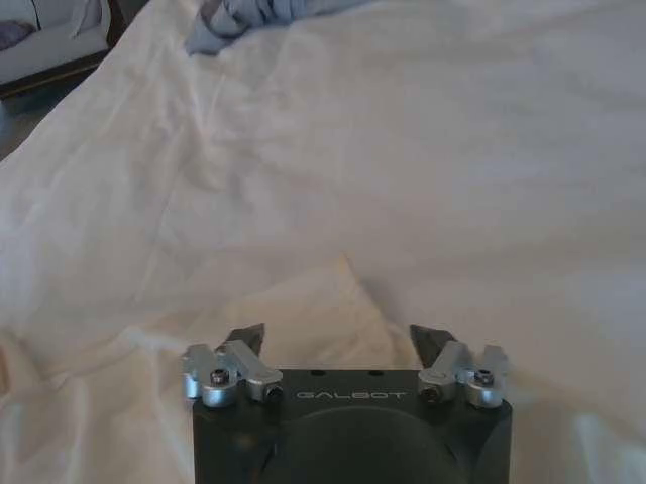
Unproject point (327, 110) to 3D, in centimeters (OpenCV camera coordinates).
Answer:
(1.0, -15.6, 45.7)

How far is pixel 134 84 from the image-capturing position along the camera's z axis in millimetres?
731

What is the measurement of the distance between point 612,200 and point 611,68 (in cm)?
16.4

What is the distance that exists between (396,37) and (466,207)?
34.2 centimetres

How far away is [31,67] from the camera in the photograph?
2653 mm

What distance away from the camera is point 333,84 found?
490 millimetres

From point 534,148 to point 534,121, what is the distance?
36 millimetres

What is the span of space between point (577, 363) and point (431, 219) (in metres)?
0.14

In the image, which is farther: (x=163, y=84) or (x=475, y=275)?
(x=163, y=84)

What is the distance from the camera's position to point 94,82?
81.6 centimetres

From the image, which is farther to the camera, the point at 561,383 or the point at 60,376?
the point at 60,376

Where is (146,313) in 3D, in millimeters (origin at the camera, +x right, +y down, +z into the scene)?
(-145, 58, 332)

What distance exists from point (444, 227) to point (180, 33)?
832 mm

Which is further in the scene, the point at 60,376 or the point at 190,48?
the point at 190,48

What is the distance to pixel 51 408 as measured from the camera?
0.819 ft

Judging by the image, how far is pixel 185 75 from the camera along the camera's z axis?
67.0 cm

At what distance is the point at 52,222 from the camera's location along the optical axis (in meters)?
0.46

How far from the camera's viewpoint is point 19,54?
267.3cm

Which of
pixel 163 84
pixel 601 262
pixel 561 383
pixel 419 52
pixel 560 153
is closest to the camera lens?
pixel 561 383

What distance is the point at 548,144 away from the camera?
1.051ft

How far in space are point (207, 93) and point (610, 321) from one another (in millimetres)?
560

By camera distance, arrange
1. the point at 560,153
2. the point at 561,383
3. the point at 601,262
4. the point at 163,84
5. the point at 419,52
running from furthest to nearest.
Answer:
the point at 163,84, the point at 419,52, the point at 560,153, the point at 601,262, the point at 561,383

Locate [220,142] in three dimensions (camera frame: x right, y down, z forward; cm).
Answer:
(-11.9, -12.4, 47.9)
